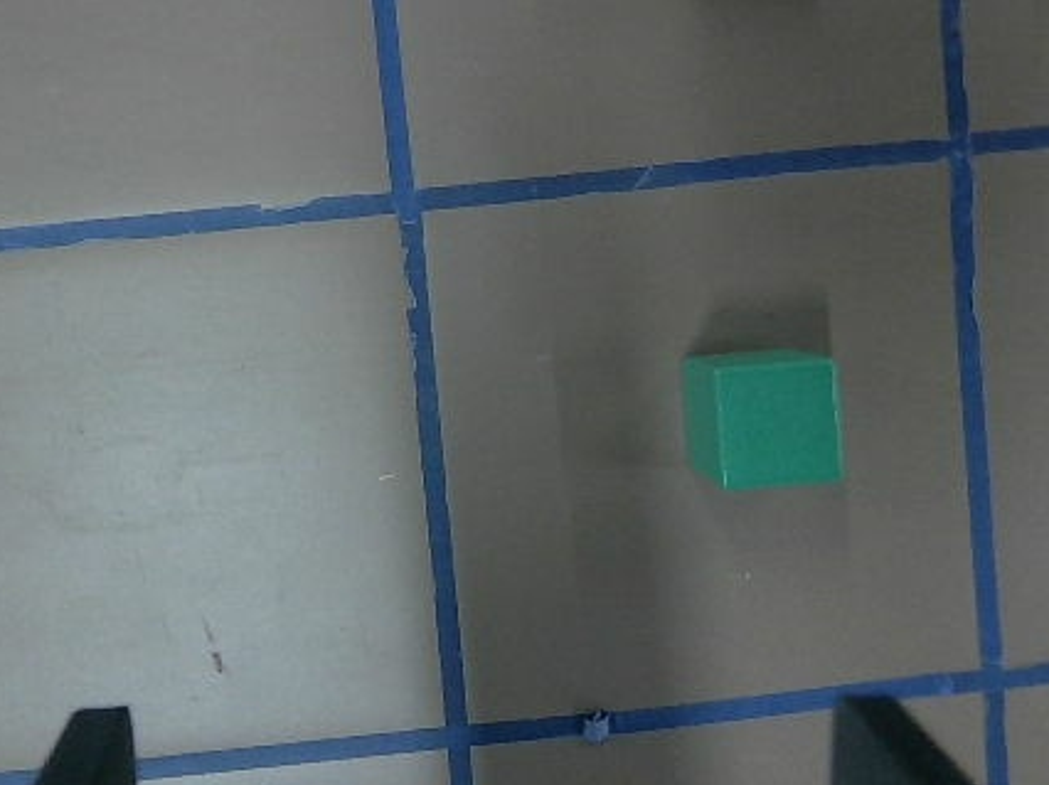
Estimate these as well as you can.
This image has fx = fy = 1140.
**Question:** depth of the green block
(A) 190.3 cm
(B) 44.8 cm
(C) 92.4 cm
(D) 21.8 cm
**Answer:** B

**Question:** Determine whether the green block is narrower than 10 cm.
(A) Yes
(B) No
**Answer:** A

